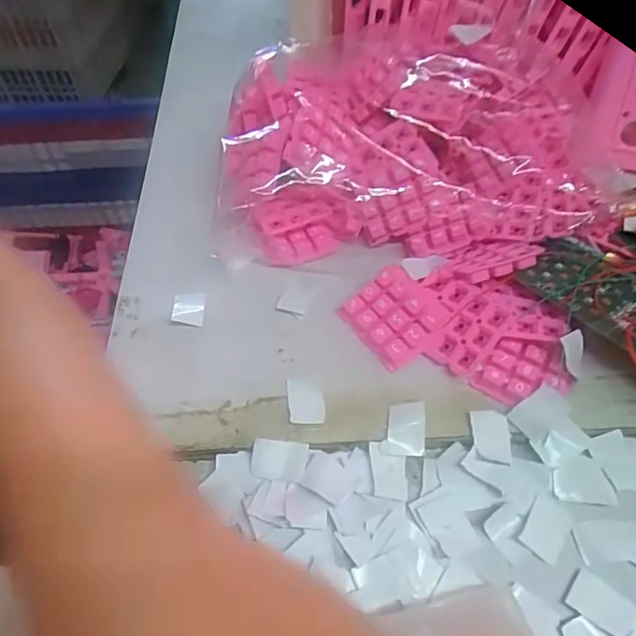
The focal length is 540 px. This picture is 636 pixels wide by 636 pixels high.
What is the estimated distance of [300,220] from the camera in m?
0.383

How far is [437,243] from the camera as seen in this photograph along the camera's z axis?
0.372 meters

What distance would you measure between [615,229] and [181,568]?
37.3cm

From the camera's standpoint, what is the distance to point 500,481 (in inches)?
11.38

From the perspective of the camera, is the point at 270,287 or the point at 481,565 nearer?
the point at 481,565

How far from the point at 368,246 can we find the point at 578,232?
0.147m

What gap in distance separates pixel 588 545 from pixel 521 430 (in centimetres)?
6.3

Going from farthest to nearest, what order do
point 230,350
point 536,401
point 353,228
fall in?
point 353,228 → point 230,350 → point 536,401

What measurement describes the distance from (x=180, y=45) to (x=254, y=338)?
18.63 inches

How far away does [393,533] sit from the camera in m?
0.274

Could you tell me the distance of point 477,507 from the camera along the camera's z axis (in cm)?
28.3

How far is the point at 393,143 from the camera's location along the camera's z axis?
14.85 inches

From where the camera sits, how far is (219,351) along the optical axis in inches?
13.23

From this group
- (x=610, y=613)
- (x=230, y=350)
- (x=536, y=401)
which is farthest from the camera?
(x=230, y=350)

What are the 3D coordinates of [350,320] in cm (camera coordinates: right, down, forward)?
(2.1, 0.2, 34.4)

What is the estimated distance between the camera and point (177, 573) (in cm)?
14.6

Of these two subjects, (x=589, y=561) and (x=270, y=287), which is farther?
(x=270, y=287)

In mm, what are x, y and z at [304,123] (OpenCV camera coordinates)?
(-9, -129, 352)

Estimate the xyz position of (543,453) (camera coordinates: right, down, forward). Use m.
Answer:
(0.123, 0.074, 0.297)

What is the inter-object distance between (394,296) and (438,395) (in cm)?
6.6

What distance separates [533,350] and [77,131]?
954 millimetres

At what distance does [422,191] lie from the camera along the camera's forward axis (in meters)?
0.370

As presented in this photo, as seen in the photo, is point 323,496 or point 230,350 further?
point 230,350
